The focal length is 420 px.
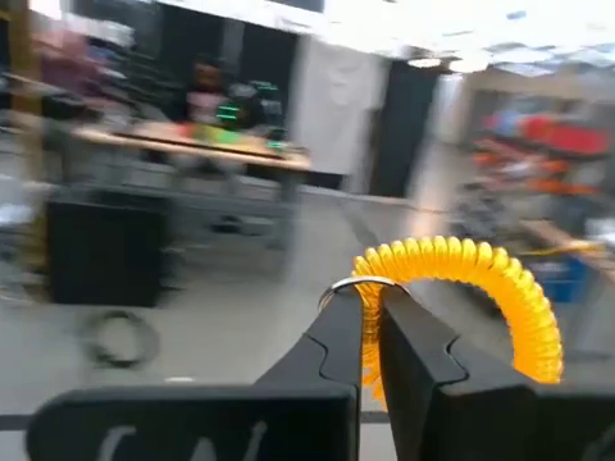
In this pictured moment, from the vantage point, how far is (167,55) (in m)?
3.25

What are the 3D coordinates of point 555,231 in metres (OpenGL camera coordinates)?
(1.564, -0.004, -2.510)

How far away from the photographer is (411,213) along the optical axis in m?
5.04

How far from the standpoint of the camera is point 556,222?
2.50 m

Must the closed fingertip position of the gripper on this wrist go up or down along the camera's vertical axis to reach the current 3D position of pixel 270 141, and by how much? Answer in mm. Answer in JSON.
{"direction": "up", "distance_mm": 649}

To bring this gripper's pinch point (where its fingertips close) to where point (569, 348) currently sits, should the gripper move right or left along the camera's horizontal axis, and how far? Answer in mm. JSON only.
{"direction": "right", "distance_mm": 1709}

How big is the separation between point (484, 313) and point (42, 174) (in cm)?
310.5

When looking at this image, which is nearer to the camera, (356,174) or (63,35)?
(63,35)

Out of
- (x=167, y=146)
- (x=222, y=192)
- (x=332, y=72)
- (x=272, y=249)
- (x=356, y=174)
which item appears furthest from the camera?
(x=356, y=174)

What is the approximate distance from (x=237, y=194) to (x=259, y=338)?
1.20 m

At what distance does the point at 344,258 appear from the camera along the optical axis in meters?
3.55

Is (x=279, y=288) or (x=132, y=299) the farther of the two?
(x=279, y=288)

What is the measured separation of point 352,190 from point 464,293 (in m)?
1.74

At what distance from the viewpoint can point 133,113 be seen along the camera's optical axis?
293.5cm

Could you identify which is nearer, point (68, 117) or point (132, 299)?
point (132, 299)

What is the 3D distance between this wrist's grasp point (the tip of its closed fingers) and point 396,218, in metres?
4.90

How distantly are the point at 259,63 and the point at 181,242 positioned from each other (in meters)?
1.64

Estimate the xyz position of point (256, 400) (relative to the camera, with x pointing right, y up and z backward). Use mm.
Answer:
(-4, -14, -34)

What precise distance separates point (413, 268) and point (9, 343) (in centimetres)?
230.2

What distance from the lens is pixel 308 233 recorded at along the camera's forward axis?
395.4cm

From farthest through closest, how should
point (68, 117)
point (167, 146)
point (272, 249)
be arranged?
point (272, 249)
point (68, 117)
point (167, 146)

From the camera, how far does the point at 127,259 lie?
222.0 centimetres

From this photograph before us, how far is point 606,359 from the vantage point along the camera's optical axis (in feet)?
8.83

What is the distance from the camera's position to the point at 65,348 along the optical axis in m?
1.94

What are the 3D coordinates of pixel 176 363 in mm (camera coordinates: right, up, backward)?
(-614, -624, -1977)

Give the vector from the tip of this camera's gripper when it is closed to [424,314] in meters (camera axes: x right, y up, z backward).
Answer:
(0.007, 0.003, 0.025)

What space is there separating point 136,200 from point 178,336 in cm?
74.9
